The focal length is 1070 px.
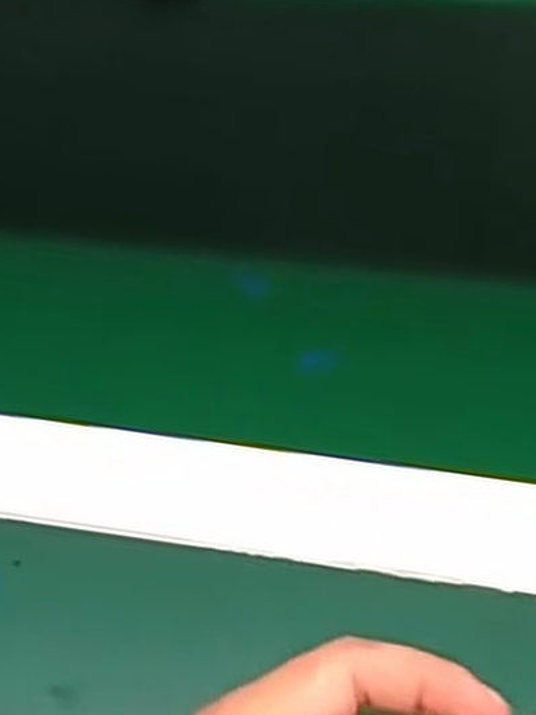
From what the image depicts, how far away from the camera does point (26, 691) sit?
15.01 inches

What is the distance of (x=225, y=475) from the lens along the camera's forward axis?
43.4 centimetres

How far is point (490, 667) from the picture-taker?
377mm

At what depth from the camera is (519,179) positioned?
1018mm

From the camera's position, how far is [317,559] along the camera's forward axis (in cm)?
39.3

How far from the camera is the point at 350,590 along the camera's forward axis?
38.9 cm

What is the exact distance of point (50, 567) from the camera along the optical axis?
0.400m
